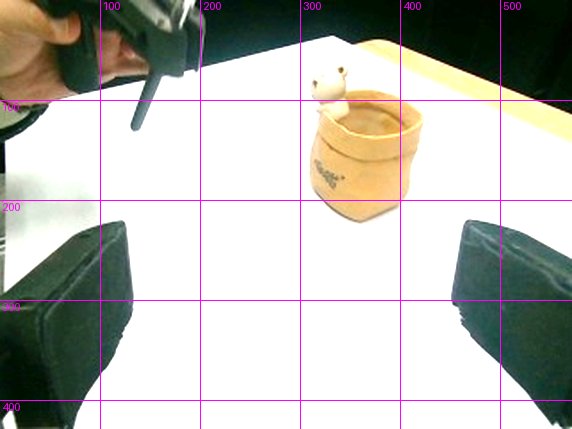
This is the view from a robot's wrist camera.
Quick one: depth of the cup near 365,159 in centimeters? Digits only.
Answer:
27.7
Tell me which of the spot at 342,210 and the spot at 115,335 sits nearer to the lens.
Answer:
spot at 115,335
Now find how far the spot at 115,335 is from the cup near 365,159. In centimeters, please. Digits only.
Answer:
22.7
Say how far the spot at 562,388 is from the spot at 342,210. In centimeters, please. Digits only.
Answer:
24.3
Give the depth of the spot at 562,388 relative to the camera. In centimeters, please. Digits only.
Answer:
7.1
